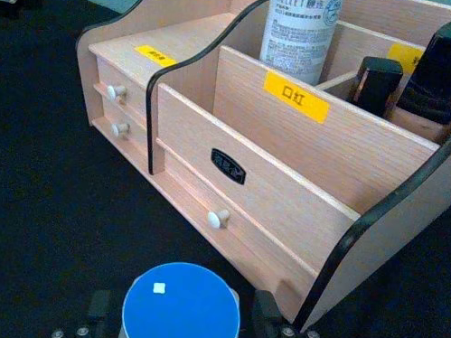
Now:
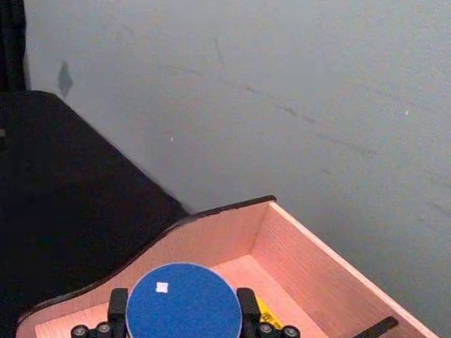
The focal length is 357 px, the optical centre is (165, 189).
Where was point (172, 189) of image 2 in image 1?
hidden
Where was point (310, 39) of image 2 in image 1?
out of view
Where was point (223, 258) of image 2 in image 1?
[209, 12]
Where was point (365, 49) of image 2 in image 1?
out of view
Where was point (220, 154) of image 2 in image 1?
out of view
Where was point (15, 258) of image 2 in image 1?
[53, 73]
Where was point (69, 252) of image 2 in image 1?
hidden
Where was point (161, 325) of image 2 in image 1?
moved
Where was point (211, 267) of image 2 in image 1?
[201, 18]
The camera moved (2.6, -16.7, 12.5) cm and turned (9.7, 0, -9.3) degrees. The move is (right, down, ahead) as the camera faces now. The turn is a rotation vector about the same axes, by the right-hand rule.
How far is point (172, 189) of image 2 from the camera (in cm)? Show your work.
Same point in image 1: hidden, so can't triangulate
Depth ~ 50.0 cm
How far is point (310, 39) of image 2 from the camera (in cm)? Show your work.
Same point in image 1: out of view, so can't triangulate
Depth ~ 28.4 cm
